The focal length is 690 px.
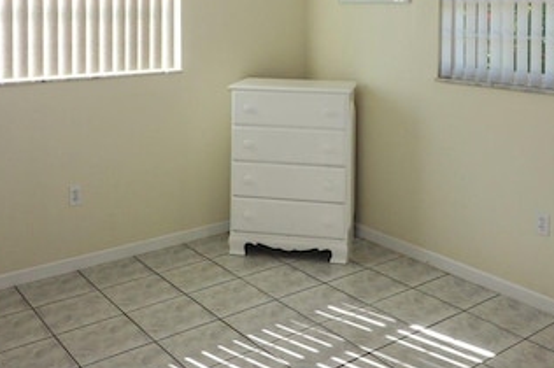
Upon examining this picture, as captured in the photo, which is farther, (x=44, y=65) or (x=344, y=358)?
(x=44, y=65)

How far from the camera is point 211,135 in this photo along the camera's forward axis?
182 inches

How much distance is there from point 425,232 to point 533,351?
48.1 inches

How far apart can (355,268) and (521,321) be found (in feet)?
3.52

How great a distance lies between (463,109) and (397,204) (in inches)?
32.9

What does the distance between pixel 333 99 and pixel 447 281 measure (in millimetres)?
1266

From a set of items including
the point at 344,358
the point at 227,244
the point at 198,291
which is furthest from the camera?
the point at 227,244

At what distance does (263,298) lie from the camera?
376 cm

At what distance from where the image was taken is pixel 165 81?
436 centimetres

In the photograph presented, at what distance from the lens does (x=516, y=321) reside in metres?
3.44

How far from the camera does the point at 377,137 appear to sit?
4474 millimetres

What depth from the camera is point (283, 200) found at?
428 centimetres

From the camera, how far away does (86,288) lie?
12.8 feet

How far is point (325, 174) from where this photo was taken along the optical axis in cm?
418

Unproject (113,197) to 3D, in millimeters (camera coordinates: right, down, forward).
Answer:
(-996, 78, 4265)

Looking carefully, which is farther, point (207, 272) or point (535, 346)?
point (207, 272)

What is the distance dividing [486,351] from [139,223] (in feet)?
7.50

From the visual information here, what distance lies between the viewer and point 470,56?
12.4 ft

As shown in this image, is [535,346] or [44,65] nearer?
[535,346]

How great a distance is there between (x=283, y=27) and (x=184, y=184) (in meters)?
1.31

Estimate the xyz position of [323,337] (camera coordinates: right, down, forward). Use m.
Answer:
(0.23, 0.73, 3.32)

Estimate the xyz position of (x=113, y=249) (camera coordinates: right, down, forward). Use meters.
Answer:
(-1.00, 0.40, 4.32)

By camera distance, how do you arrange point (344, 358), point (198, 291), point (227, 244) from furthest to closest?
point (227, 244)
point (198, 291)
point (344, 358)
